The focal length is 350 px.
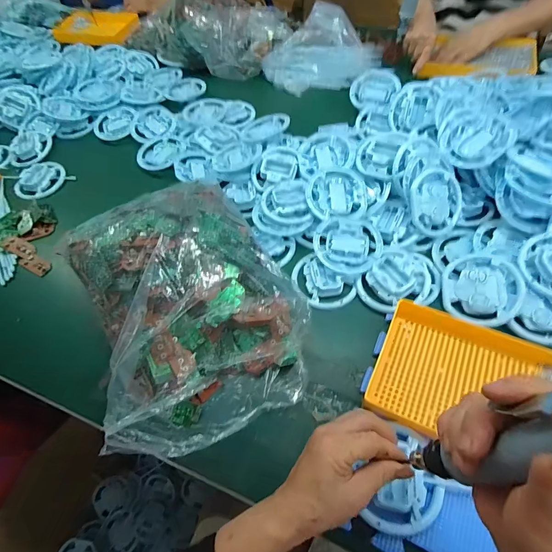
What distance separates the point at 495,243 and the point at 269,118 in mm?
517

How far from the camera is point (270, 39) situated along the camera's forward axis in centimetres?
89.9

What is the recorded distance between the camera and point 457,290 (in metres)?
0.506

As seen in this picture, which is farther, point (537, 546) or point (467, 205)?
point (467, 205)

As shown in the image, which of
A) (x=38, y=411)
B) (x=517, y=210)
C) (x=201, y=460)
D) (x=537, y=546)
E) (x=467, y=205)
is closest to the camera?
(x=537, y=546)

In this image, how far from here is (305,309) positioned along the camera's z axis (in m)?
0.449

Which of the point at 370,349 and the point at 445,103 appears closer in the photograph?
the point at 370,349

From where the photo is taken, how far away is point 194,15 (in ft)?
2.857

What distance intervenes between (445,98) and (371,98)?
0.627 ft

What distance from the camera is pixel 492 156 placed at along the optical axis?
55.8 cm

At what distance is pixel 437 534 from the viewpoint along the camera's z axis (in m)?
0.357

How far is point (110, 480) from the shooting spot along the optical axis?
100.6 centimetres

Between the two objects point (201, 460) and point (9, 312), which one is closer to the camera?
point (201, 460)

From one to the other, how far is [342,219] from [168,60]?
0.807m

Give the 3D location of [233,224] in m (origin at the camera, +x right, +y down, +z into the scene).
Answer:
(-0.064, -0.076, 0.519)

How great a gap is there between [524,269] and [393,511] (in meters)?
0.372

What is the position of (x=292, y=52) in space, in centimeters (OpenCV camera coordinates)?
(4.1, -56.4, 87.6)

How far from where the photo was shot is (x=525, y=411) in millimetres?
185

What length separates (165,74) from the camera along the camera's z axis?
3.234 feet

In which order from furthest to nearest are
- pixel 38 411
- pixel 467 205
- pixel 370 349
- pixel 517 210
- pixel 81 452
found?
pixel 38 411 > pixel 81 452 > pixel 467 205 > pixel 517 210 > pixel 370 349

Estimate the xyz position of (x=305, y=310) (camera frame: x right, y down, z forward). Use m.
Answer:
(0.038, 0.044, 0.449)

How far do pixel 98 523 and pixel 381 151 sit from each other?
3.772 ft

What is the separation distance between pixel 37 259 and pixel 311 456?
0.598 m
